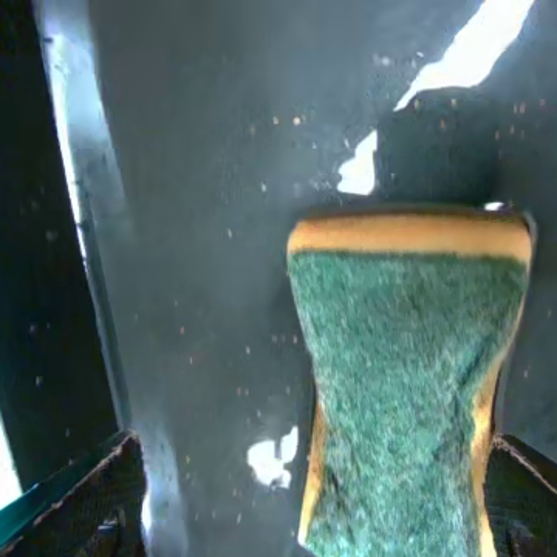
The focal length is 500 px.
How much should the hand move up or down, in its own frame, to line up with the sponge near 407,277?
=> 27 mm up
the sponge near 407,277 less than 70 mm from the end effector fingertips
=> Yes
